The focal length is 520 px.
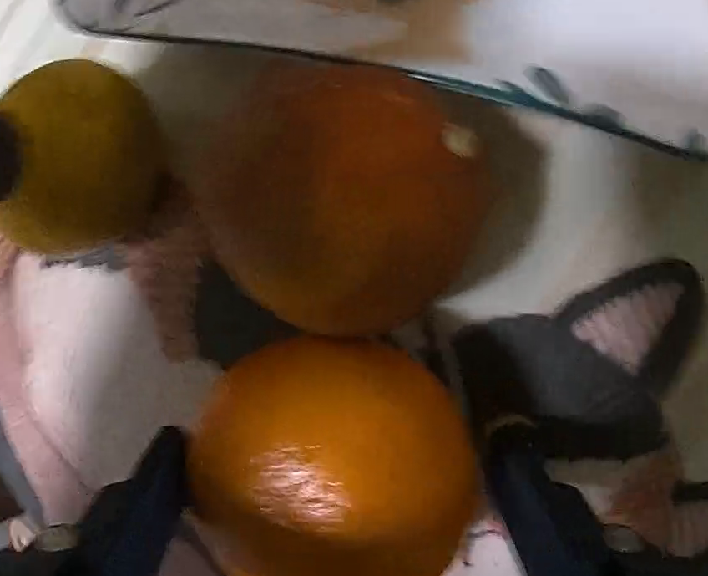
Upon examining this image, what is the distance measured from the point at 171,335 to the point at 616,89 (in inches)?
5.46

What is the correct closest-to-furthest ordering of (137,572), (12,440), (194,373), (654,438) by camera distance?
(137,572), (654,438), (194,373), (12,440)

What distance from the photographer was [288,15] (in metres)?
0.12

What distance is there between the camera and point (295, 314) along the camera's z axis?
3.82 inches

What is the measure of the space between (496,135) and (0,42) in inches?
9.01

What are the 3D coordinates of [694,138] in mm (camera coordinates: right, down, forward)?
(70, -31, 86)

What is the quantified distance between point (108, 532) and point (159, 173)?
3.91 inches

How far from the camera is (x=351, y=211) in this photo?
0.08 metres

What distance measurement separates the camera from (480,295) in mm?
125

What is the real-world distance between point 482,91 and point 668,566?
9.4 cm

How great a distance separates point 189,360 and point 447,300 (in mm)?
78

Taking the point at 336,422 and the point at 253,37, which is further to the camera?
the point at 253,37

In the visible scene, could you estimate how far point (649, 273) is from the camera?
0.11 meters

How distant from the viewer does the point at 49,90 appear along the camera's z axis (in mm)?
108

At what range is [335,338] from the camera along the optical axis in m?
0.10

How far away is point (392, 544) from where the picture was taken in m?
0.09

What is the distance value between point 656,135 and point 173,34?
0.12 meters

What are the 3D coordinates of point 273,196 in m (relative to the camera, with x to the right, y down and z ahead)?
(-0.014, -0.016, 0.087)

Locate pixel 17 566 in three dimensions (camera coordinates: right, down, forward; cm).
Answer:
(-5.3, 4.4, 5.9)

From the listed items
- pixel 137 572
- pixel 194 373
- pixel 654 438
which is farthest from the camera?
pixel 194 373

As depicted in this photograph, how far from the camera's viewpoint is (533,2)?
0.11m

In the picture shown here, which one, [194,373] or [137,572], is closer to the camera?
[137,572]

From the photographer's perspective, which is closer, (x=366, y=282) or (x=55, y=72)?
(x=366, y=282)
